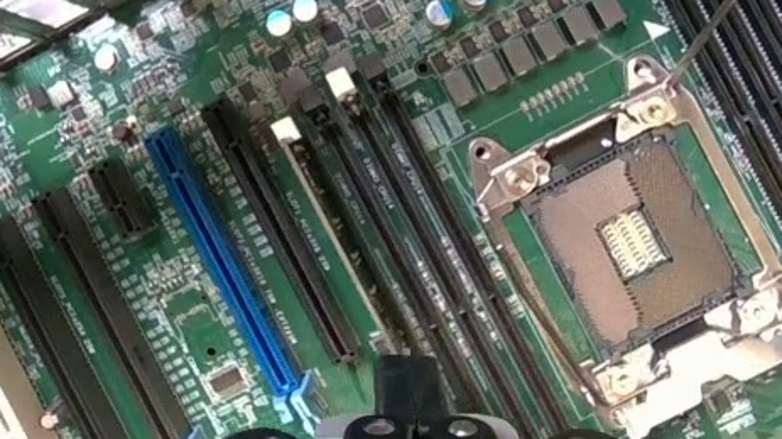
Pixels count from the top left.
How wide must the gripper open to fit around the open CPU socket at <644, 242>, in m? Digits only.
0.078
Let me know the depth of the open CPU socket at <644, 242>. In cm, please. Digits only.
21.1
